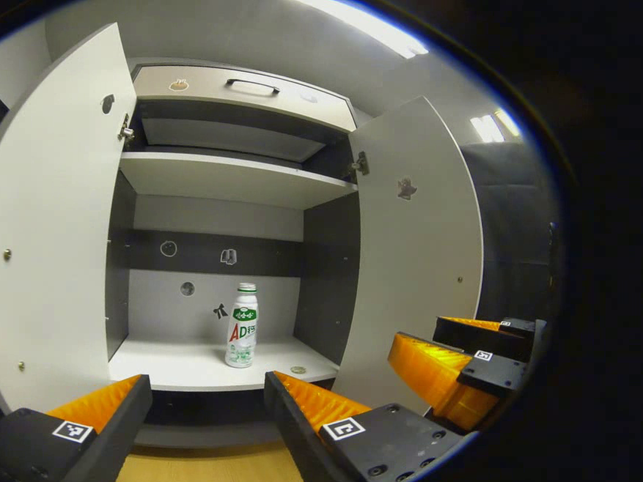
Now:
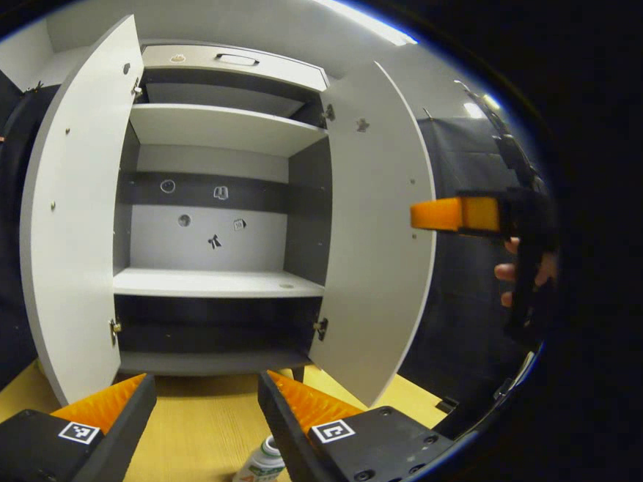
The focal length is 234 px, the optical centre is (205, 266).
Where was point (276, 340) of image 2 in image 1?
hidden
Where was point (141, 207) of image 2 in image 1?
[139, 273]
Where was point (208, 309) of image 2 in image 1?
hidden
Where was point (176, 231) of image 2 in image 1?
[178, 300]
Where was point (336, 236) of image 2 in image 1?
[359, 322]
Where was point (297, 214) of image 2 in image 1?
[312, 276]
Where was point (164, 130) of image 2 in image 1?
[163, 183]
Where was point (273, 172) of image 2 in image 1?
[287, 229]
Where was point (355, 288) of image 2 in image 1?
[374, 382]
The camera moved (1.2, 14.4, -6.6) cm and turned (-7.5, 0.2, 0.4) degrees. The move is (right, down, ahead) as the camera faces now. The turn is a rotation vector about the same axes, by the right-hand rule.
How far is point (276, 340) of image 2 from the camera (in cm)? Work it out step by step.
Match in image 1: hidden, so can't triangulate
Depth by eye: about 62.9 cm
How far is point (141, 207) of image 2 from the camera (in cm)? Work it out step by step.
Match in image 1: (139, 273)
Lens distortion: too large to triangulate
Depth by eye: about 68.5 cm
